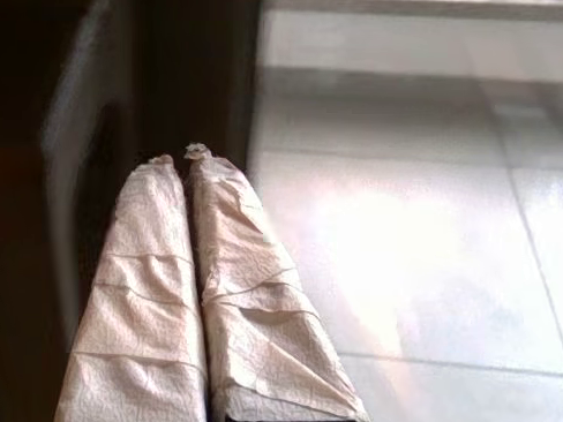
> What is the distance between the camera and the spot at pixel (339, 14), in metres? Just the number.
2.10
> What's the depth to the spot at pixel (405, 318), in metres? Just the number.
1.57
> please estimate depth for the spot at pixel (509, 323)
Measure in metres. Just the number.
1.59
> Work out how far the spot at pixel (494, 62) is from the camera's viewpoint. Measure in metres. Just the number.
2.16
